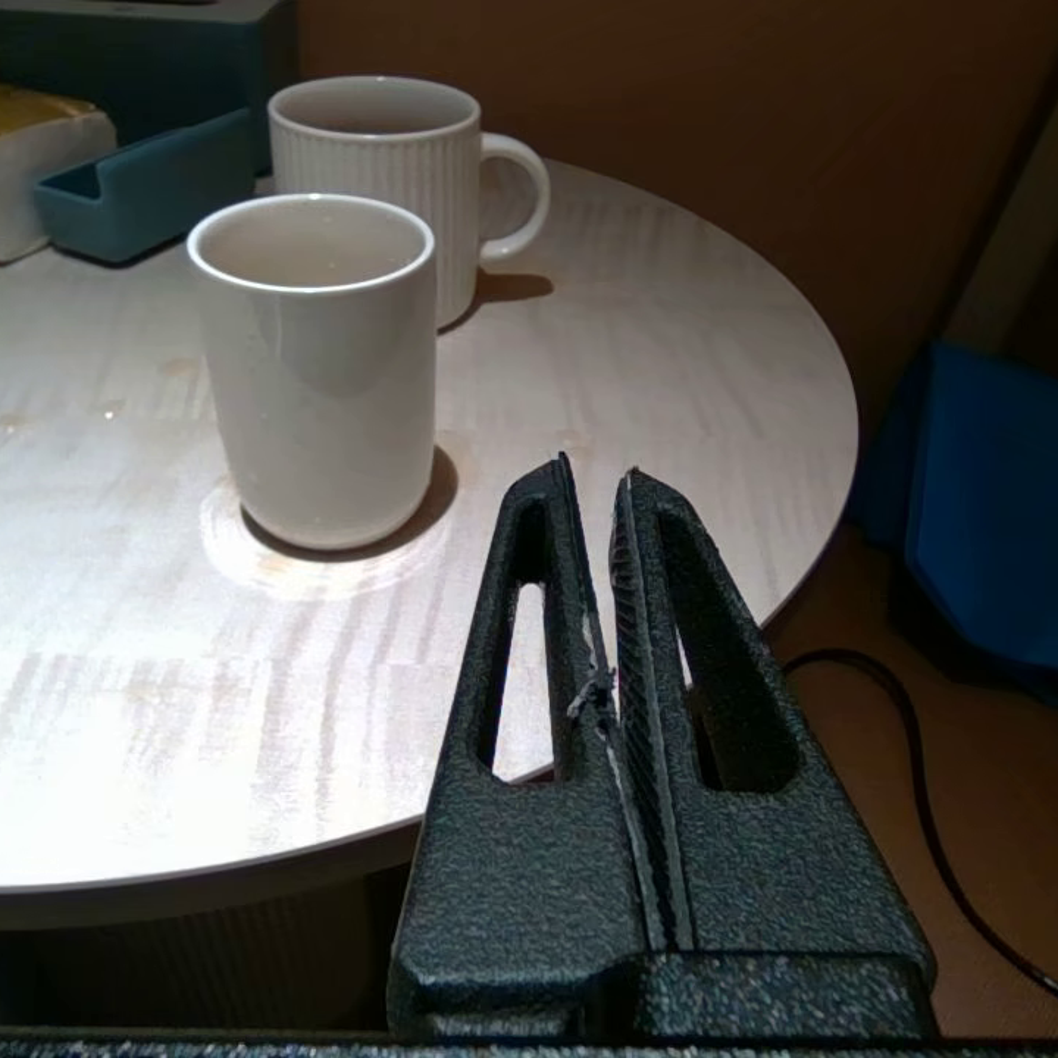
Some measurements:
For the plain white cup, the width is 6.7 centimetres.
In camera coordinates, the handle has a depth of 45.2 centimetres.
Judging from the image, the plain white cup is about 11.5 centimetres long.
